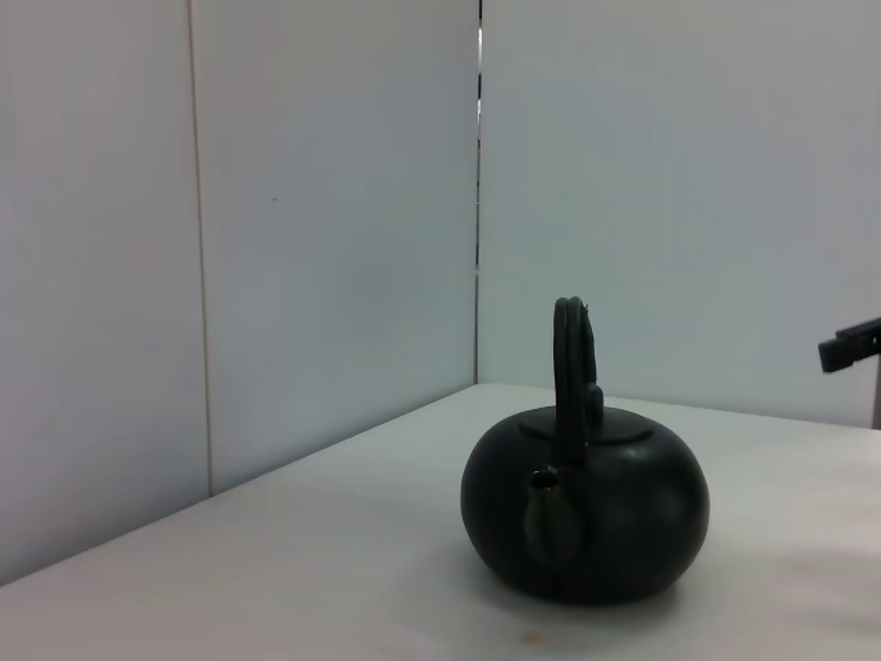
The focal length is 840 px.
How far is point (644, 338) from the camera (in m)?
0.870
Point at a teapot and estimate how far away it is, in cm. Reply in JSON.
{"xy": [585, 517], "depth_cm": 41.0}
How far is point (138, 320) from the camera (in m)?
0.551
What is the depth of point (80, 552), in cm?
53.3
